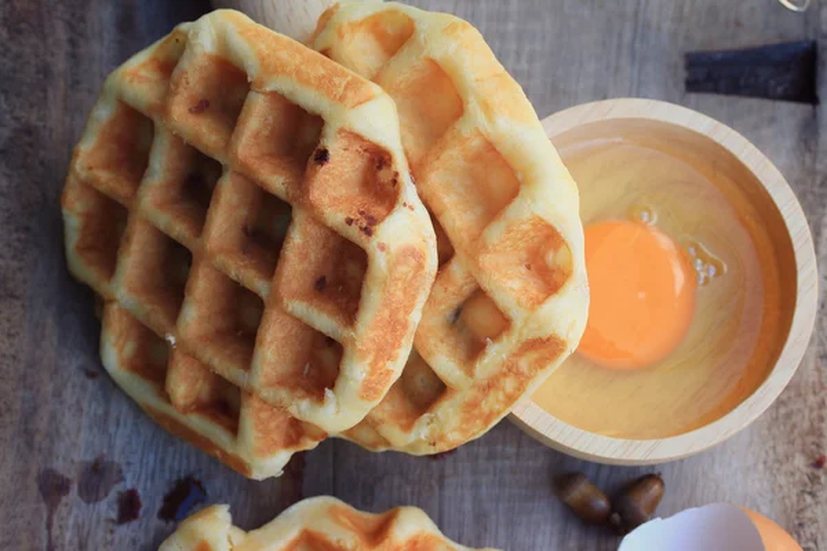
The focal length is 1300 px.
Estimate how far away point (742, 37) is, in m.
0.396
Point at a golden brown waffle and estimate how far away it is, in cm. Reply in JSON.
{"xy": [250, 238], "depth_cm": 33.3}
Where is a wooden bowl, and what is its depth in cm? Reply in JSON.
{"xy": [779, 232], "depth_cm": 36.5}
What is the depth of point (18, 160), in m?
0.362
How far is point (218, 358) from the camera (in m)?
0.332
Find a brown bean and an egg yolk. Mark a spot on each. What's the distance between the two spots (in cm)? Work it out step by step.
Brown bean: pixel (637, 503), depth: about 37.8 cm
Egg yolk: pixel (636, 295), depth: about 37.2 cm
Difference across the image: about 6.0 cm
Depth difference = 37.8 - 37.2 = 0.6 cm
Total distance = sqrt(difference across the image^2 + depth difference^2) = sqrt(6.0^2 + 0.6^2) = 6.0 cm
